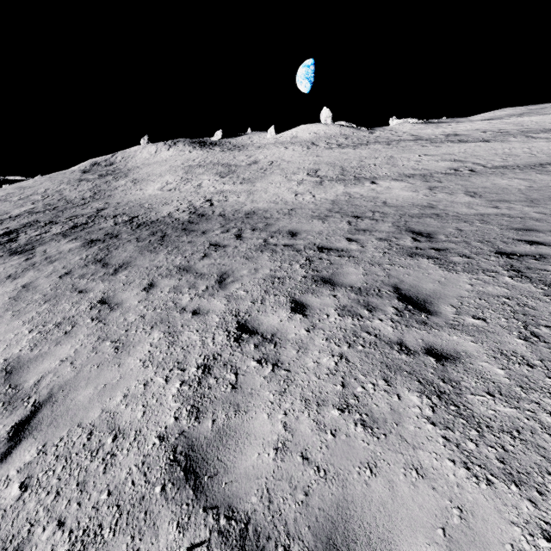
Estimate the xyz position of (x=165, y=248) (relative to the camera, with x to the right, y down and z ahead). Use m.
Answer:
(-4.06, -1.00, 10.18)

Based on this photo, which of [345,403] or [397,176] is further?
[397,176]

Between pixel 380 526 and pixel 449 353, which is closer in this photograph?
pixel 380 526

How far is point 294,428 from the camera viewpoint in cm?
285

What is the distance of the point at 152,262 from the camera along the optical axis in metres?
8.82

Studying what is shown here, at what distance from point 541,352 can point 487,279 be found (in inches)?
81.3

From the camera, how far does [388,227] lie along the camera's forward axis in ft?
29.8

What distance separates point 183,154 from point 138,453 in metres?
64.0

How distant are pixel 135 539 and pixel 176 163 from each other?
55.6m

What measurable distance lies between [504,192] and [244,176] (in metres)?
23.6

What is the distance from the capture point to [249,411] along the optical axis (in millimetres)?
3123

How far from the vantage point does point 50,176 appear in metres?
53.0

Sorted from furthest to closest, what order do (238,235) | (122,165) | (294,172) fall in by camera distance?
(122,165)
(294,172)
(238,235)

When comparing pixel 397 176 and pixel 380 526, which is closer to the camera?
pixel 380 526

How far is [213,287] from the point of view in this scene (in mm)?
6449

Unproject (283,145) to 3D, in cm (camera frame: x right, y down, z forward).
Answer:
(141, -2243, 4738)

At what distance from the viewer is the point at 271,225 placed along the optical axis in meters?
11.7

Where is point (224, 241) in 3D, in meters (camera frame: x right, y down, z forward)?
(-1.88, -1.24, 10.09)

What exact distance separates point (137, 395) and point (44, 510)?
50.4 inches

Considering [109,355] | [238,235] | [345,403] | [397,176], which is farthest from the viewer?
[397,176]

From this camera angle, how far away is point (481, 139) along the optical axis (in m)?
25.4

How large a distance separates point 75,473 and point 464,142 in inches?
1310

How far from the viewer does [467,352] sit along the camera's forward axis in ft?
11.4
